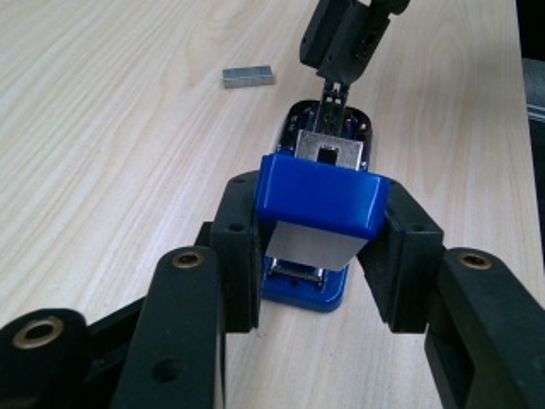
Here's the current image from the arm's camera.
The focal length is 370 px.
The depth of the surface at x=523, y=123 is 10.1 in.
The direct distance between the surface at x=407, y=24 and the surface at x=409, y=188 works out to 7.3 in.
Measured point to point, the surface at x=452, y=69 and the surface at x=111, y=123 are 10.3 in apart.
The depth of the surface at x=407, y=24 is 12.8 in.
